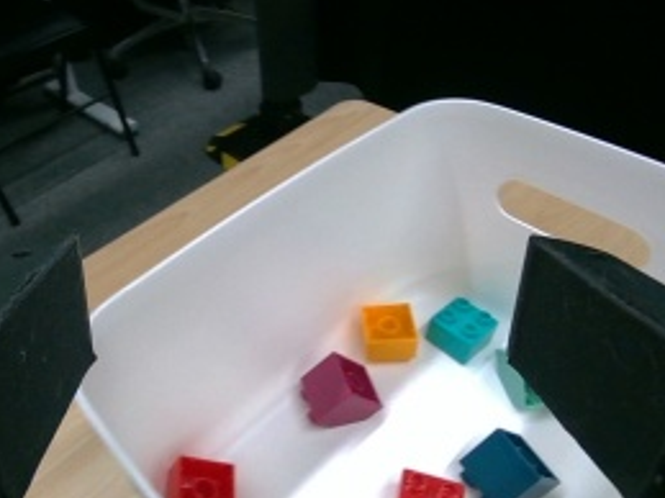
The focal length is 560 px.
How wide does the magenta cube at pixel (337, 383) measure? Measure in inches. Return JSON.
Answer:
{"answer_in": 1.5}
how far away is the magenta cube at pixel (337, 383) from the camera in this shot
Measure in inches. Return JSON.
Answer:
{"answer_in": 12.6}
